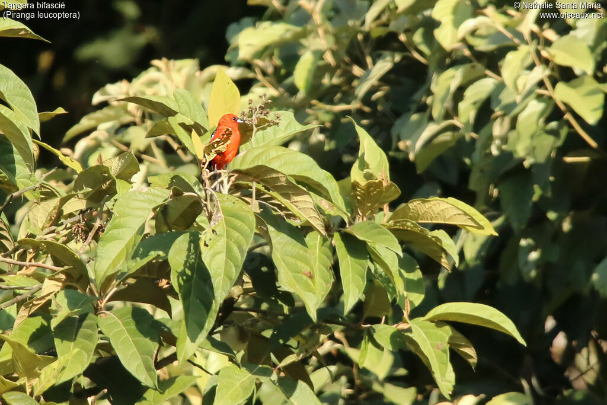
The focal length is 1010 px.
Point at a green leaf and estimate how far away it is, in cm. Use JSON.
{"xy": [192, 293], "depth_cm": 112.2}
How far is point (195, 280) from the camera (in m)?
1.131
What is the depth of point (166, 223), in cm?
121.6
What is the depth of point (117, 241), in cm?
112.8
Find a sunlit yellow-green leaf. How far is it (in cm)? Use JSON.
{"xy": [223, 98], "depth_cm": 128.9}
